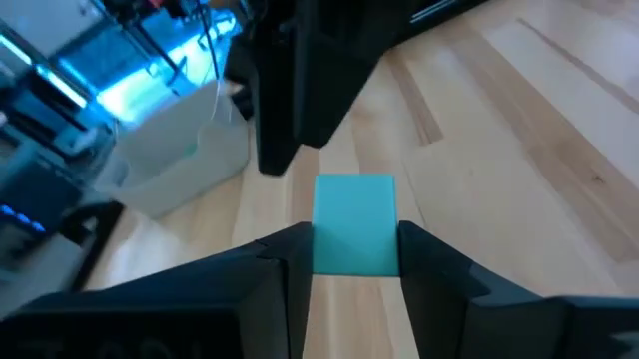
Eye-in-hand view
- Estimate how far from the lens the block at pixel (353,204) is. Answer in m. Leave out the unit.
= 0.11
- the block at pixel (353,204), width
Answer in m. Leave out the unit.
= 0.03
